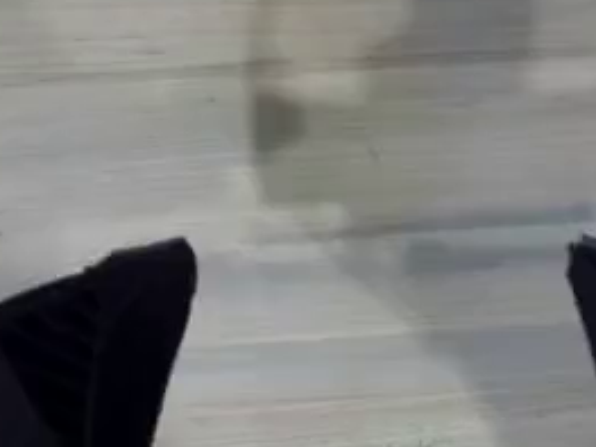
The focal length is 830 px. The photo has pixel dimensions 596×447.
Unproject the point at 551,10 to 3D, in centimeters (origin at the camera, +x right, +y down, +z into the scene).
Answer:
(13.1, -11.0, 41.4)

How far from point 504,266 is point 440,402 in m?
0.086

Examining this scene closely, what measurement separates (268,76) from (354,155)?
60mm

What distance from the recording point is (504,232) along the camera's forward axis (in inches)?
17.39

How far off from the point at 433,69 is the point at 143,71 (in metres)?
0.148

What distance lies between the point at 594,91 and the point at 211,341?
24.5cm

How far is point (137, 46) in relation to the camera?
0.423 m

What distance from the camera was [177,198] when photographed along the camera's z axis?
1.448ft

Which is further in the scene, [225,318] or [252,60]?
[225,318]

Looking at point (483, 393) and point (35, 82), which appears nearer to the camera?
point (35, 82)

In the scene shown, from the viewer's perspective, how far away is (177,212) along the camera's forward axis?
0.443 m

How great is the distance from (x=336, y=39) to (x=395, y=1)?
0.117 feet

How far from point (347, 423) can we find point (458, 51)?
214 mm

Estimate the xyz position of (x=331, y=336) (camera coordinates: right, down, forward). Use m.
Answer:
(0.019, 0.062, 0.457)

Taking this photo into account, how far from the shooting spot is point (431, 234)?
0.443 metres

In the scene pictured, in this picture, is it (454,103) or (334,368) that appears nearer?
(454,103)

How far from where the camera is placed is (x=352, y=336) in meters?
0.457

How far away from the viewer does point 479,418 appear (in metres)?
0.467

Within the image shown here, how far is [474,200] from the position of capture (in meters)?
0.438

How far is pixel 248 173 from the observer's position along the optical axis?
438mm

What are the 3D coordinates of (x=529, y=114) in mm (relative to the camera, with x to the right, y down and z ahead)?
(122, -57, 427)
